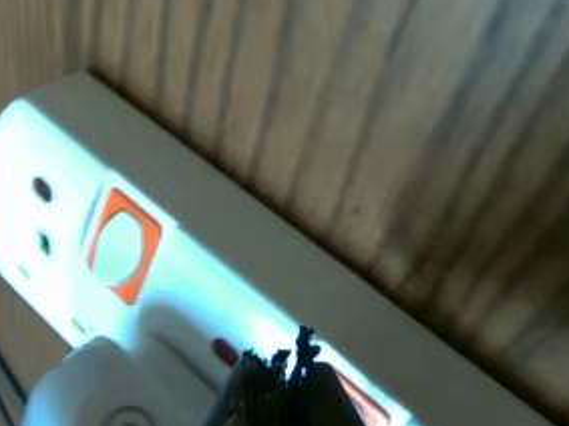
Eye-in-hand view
So how far away from us is the spot at pixel [358, 290] in this picture in centimeters? A rough figure will do. Tell me briefly. About 12 cm.
Along the viewing direction, how far away is the spot at pixel [308, 404] in centimeters? A rough figure will do. Tell me briefly. It's 8 cm away.
quick q: the spot at pixel [348, 175] under 20 cm from the cam? Write 1 for yes and 0 for no. 1
What's farther from the viewpoint: the spot at pixel [421, 300] or the spot at pixel [559, 278]? Tell me briefly. the spot at pixel [421, 300]
Give an estimate of the distance between the spot at pixel [348, 175] and the spot at pixel [559, 278]. Measure in centimeters. A rough figure will do. Tell me briefly. That's roughly 4 cm.
